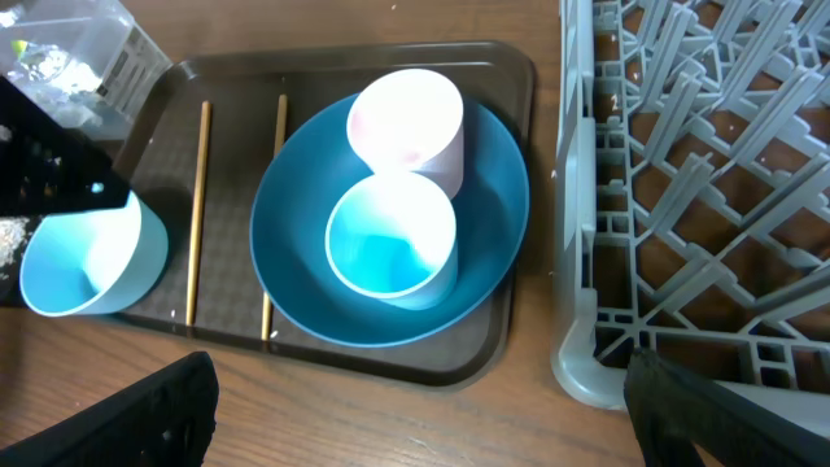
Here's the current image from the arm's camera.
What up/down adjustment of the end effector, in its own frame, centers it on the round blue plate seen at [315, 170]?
2.7 cm down
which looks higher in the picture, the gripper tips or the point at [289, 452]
the gripper tips
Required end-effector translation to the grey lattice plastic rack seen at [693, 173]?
15.6 cm to the right, 0.4 cm up and 15.4 cm forward
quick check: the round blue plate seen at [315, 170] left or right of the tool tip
left
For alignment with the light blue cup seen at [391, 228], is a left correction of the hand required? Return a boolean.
true
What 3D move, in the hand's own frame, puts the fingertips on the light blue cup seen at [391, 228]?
1.5 cm to the left, 4.7 cm down and 19.0 cm forward
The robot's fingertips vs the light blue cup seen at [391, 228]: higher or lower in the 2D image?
lower
